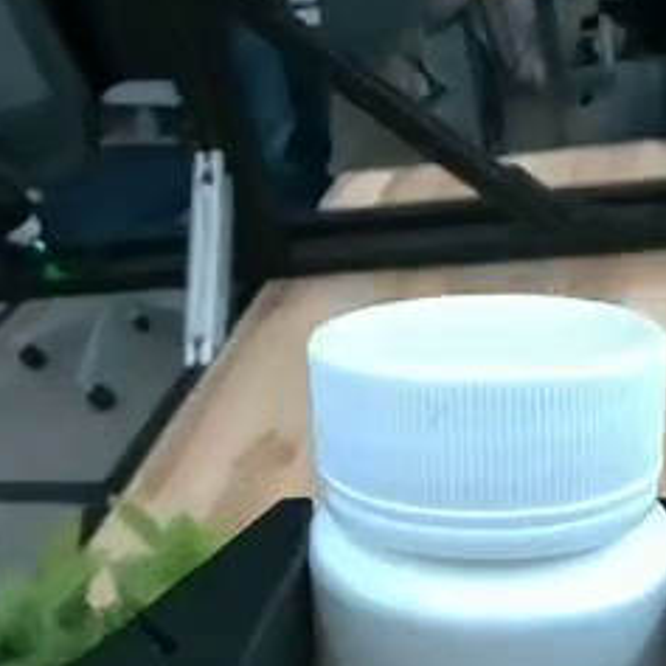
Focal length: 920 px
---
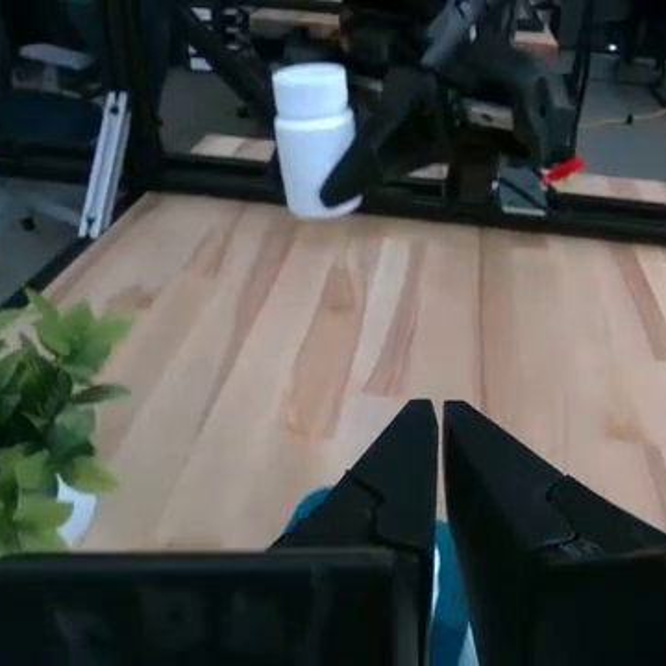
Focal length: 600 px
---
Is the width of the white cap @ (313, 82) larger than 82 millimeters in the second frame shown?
No.
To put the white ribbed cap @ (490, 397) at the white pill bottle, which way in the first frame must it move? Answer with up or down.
Down.
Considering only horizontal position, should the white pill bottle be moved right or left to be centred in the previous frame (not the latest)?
Left.
